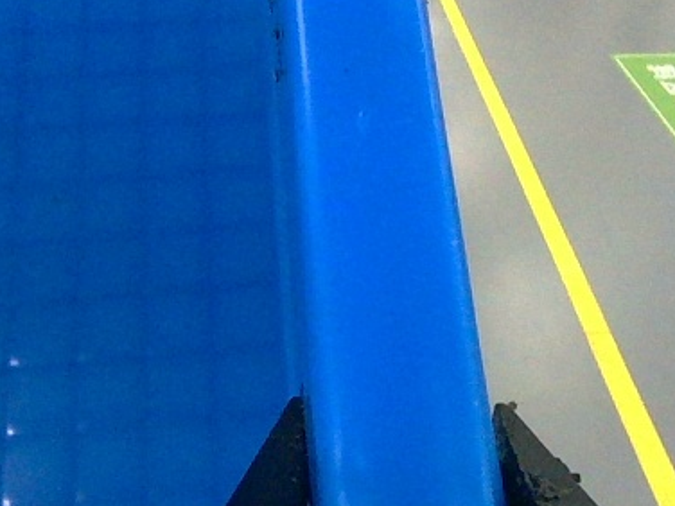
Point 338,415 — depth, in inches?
About 2.9 inches
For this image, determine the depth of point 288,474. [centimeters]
About 7.6 centimeters
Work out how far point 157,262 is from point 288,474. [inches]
About 6.7 inches
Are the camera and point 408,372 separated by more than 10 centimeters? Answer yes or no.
No
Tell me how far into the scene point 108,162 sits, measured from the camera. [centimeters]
About 24.9 centimeters
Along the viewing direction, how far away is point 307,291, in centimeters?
About 7.6 centimeters
